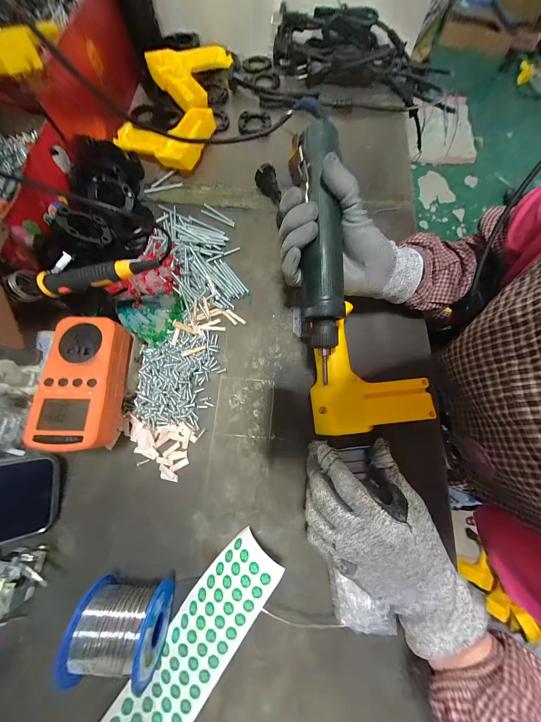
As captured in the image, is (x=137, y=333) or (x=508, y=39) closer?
(x=137, y=333)

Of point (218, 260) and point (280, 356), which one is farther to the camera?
point (218, 260)

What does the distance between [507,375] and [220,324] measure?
0.987ft

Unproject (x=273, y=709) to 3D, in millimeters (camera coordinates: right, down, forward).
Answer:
(2, 312, 206)

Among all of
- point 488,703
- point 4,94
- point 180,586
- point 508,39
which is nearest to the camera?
point 488,703

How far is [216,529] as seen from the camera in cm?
24.5

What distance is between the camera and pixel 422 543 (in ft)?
0.59

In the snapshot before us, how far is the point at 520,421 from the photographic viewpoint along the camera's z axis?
18.9 centimetres

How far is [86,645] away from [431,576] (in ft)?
0.92

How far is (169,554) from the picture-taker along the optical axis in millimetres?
239

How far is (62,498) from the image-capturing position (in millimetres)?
249

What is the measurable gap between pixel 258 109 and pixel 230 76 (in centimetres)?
8.0

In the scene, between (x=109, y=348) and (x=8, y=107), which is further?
(x=8, y=107)

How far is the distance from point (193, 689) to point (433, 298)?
0.45 metres

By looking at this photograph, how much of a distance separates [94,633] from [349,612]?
215 mm

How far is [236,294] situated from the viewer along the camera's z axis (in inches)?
12.46

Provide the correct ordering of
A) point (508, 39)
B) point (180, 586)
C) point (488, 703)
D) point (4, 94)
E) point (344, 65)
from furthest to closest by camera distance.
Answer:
point (508, 39) > point (344, 65) > point (4, 94) > point (180, 586) > point (488, 703)

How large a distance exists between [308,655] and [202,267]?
1.434ft

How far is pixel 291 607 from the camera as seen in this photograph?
0.23m

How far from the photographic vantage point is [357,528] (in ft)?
0.59

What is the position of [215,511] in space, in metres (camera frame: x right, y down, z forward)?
(-0.060, 0.165, 0.251)

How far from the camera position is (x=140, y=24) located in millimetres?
446

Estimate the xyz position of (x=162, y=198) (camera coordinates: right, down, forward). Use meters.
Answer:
(-0.170, -0.255, 0.361)
